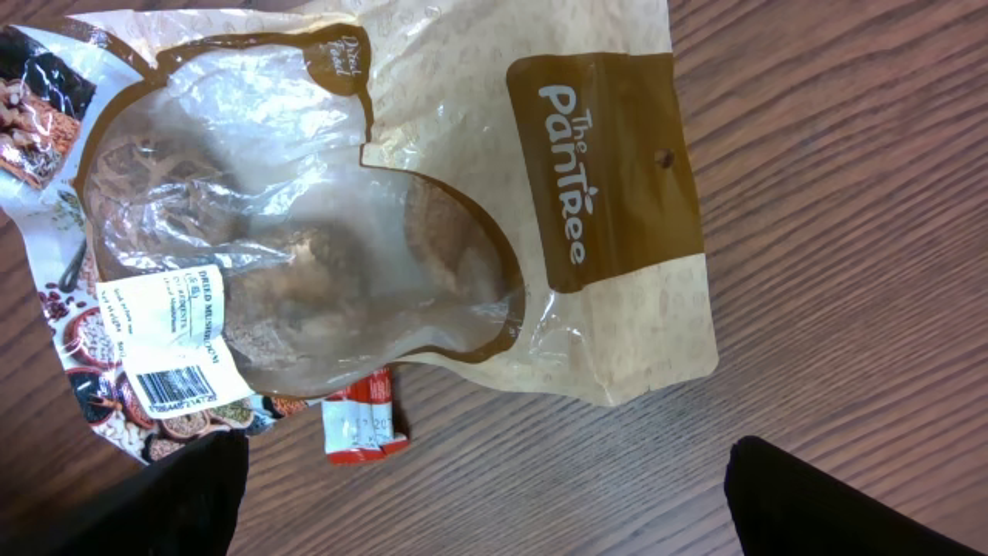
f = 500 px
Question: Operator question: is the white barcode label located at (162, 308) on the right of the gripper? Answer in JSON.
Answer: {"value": false}

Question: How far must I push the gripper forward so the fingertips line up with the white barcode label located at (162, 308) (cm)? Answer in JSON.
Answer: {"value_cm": 6.5}

